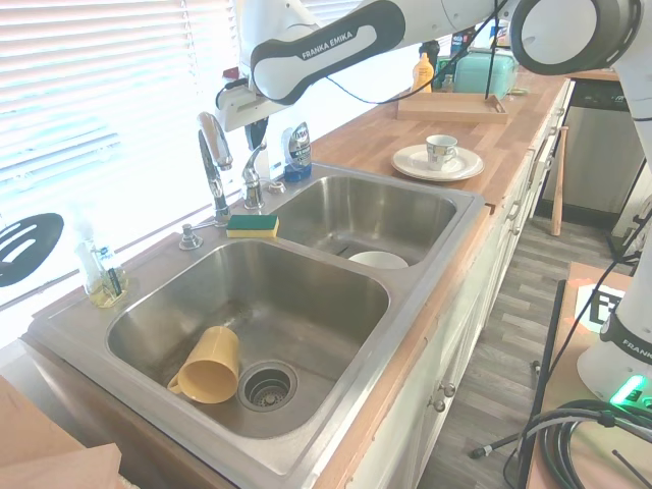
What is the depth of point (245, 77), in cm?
75.1
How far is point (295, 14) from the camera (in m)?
0.658
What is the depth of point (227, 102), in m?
0.745
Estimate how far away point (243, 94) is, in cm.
75.9
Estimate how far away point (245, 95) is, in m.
0.761
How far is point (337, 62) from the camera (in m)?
0.581
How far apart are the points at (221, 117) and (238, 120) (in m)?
0.038
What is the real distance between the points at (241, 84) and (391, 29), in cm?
32.8
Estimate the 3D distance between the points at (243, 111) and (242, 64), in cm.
8.6
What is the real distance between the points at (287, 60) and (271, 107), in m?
0.246
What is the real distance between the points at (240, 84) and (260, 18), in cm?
12.5
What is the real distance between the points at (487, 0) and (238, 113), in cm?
46.8
